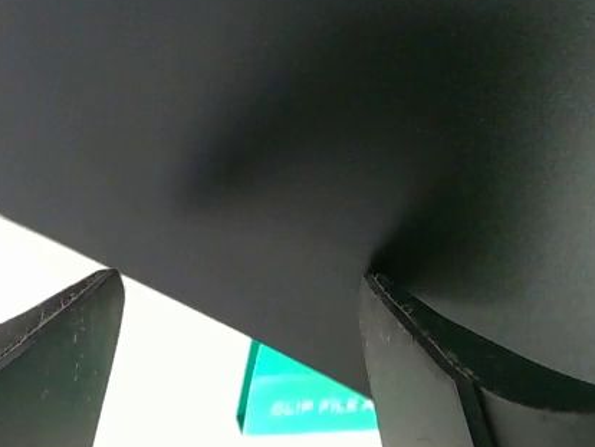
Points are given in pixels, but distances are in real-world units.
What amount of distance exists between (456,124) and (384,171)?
0.019m

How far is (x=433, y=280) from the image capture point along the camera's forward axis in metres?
0.142

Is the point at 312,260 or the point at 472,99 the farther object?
the point at 312,260

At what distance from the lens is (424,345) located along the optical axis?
95mm

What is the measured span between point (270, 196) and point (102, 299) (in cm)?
4.8

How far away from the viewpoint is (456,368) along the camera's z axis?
84 millimetres

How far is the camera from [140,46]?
0.133 meters

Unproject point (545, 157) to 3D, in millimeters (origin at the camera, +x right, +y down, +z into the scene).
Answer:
(53, -14, 123)

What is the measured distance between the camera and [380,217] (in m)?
0.138

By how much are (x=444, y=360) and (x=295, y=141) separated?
66 millimetres

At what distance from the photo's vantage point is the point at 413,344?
3.94 inches

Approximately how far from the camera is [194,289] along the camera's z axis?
0.542ft

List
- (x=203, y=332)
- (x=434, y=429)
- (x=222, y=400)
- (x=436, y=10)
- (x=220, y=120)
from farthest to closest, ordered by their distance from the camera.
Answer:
(x=222, y=400) → (x=203, y=332) → (x=220, y=120) → (x=436, y=10) → (x=434, y=429)

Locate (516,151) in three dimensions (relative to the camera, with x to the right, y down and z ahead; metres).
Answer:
(0.047, -0.016, 0.124)

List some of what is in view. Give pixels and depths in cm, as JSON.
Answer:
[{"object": "teal file", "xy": [303, 398], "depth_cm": 24.9}, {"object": "black board", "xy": [354, 79], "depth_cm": 12.5}]

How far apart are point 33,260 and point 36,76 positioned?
73 mm

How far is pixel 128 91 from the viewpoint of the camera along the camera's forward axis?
13.9 centimetres

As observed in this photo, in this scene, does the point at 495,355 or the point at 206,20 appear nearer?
the point at 495,355
